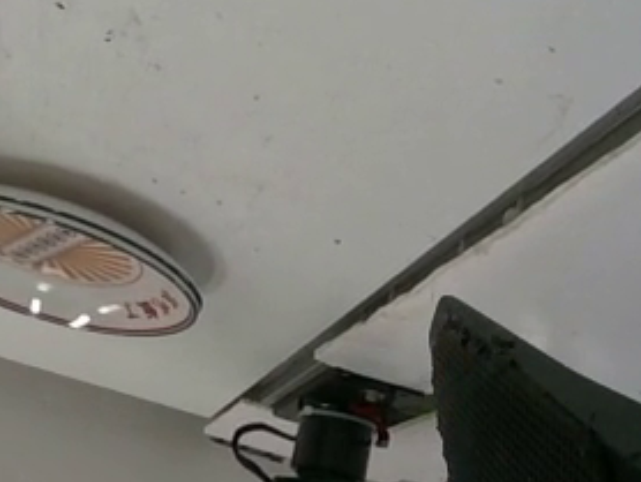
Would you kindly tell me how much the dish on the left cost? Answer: Can't tell from the photo
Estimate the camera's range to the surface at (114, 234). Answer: 473 millimeters
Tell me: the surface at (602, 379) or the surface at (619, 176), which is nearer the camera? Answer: the surface at (619, 176)
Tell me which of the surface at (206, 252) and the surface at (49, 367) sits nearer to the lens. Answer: the surface at (206, 252)
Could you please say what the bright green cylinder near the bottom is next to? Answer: The cylinder near the bottom is actually black, and it is next to a looped black cable.
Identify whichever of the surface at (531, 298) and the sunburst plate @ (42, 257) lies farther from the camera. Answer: the sunburst plate @ (42, 257)
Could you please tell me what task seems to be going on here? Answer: Possibly handling a plate
